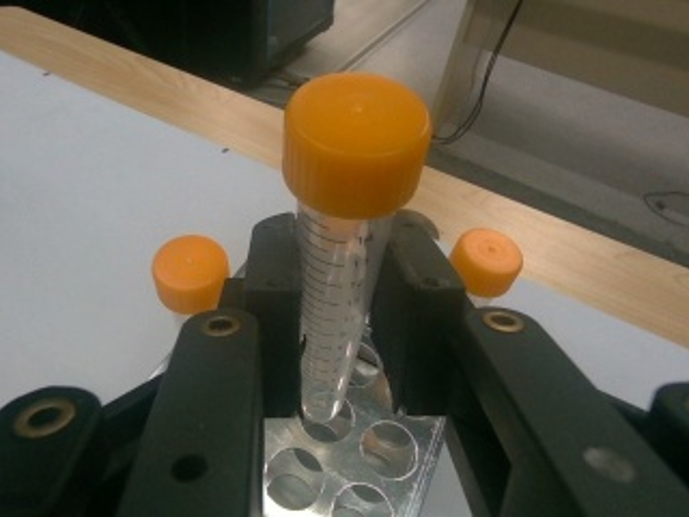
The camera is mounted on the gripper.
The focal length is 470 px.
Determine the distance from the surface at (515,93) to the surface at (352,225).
They're about 212.8 centimeters apart.
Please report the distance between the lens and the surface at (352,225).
Approximately 6.7 centimeters.
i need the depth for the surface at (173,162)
Roughly 34.6 centimeters from the viewpoint.
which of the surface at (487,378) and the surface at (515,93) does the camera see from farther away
The surface at (515,93).
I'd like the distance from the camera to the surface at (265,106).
Roughly 44.9 centimeters from the viewpoint.
